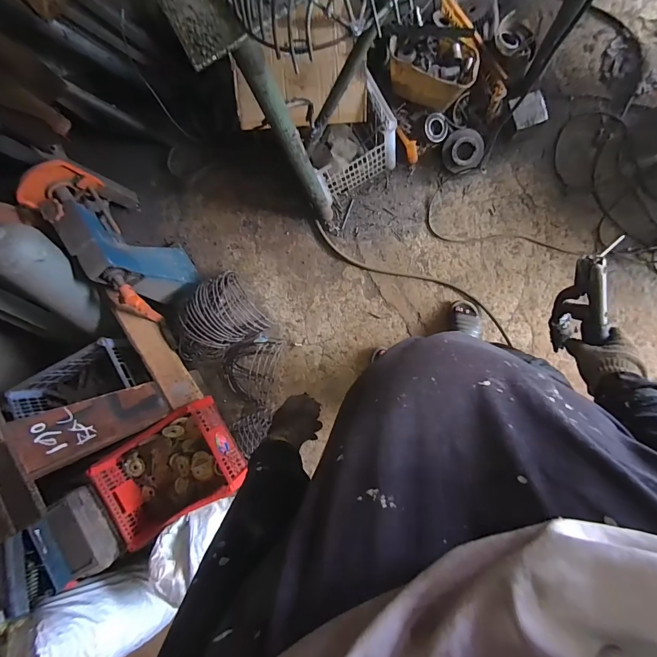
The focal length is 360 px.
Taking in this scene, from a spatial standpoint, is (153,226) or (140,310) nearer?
(140,310)

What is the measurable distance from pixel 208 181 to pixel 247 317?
1.859 feet

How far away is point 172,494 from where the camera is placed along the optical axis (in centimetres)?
124.4

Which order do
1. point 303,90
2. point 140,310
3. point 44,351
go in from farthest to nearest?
1. point 44,351
2. point 140,310
3. point 303,90

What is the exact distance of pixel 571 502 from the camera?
195 mm

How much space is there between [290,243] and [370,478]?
3.999 feet

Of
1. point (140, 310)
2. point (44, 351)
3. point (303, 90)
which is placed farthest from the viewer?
point (44, 351)

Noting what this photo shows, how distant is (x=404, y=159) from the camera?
1288 millimetres

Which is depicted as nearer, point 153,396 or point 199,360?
point 153,396

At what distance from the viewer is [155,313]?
1320 millimetres

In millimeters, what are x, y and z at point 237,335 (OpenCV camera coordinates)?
(-333, 26, 1326)

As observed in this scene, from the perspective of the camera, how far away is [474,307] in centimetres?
126.5

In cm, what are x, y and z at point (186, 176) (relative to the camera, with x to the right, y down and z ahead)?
(-55.9, -59.5, 142.6)

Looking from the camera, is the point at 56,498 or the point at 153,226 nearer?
the point at 56,498

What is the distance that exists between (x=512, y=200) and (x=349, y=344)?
75.4 centimetres

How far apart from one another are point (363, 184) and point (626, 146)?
0.844 m

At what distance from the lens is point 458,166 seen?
1.235m

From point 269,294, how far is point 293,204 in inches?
13.63

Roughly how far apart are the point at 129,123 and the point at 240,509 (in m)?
1.480

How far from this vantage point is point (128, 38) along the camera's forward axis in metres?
1.119

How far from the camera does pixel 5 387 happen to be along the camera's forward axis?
128.2cm

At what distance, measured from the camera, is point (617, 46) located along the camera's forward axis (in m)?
1.164

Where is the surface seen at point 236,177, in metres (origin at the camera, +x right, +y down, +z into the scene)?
(-0.347, -0.571, 1.373)
